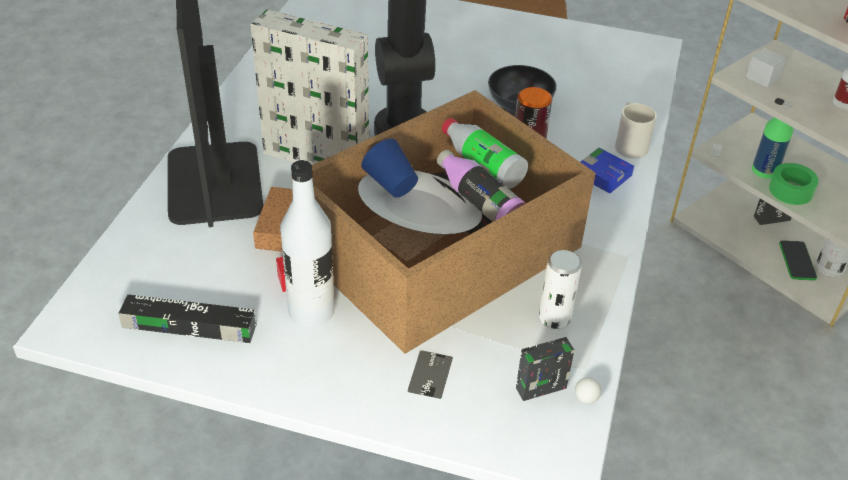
At what distance from the camera does the box at x=309, y=86 appear? Round it. Spell it out. One hundred seventy-five centimetres
At what distance from the camera does the bottle at x=307, y=253 appear? Round it. Spell it out. One hundred forty-eight centimetres
At what distance from the camera does point x=383, y=303 appear? Round it. Spell it out. One hundred fifty-three centimetres
At what distance from the camera does point x=530, y=245 appear? Round it. Spell it out. One hundred sixty-two centimetres
At what distance from the camera does point x=491, y=166 appear? Round it. Spell it out. One hundred sixty-five centimetres
At what distance from the camera does point x=344, y=254 appear? Round it. Spell it out. One hundred fifty-seven centimetres
Report the depth value at point x=108, y=163. Round it. Spell it out. Two hundred ninety-three centimetres
Determine the distance from the bottle at x=307, y=253 to point x=491, y=166. Round it. Spell it out. Thirty-seven centimetres
